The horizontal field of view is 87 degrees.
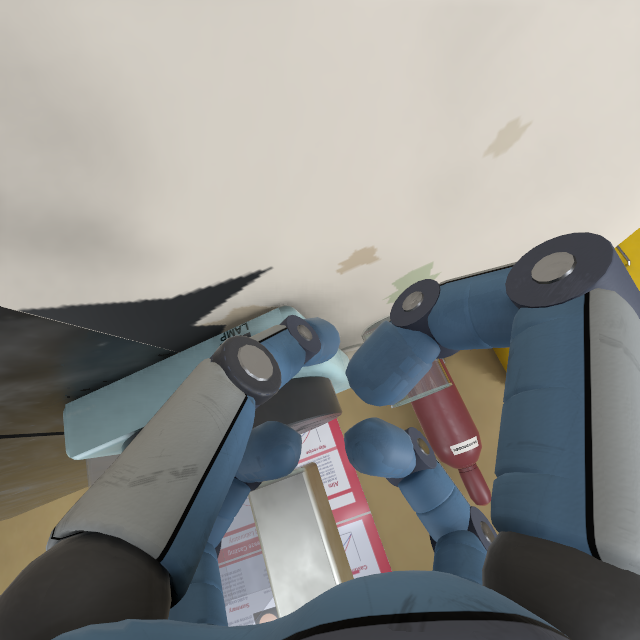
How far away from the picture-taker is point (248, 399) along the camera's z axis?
7.2 cm

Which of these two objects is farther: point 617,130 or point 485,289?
point 617,130

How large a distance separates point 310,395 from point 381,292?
0.11 metres

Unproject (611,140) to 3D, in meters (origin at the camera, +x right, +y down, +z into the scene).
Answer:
(0.181, -0.111, 0.207)

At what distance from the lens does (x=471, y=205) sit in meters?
0.22

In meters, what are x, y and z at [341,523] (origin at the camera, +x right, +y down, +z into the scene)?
(0.112, 1.057, 1.736)

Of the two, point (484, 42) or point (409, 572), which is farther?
point (484, 42)

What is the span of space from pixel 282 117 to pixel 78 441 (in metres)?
0.29

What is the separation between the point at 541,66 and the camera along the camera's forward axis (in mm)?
137

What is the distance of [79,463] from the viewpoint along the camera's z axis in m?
0.53

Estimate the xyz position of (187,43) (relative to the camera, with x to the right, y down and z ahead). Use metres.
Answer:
(-0.035, -0.074, 0.089)

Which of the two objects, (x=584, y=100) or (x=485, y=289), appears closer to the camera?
(x=485, y=289)

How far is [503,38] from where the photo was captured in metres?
0.12

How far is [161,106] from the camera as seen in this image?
0.10 metres

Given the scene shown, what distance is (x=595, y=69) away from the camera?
14.9 centimetres

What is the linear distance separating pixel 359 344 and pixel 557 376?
412 millimetres

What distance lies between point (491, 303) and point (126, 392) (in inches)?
11.03

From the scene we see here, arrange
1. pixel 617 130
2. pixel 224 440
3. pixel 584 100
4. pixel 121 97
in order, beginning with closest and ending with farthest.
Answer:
pixel 224 440 < pixel 121 97 < pixel 584 100 < pixel 617 130

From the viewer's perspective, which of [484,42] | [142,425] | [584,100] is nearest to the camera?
[484,42]

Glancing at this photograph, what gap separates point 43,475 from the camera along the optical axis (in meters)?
0.52

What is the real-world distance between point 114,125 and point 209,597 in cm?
13.9

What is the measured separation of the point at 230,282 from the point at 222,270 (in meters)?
0.01

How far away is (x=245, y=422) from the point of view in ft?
0.22
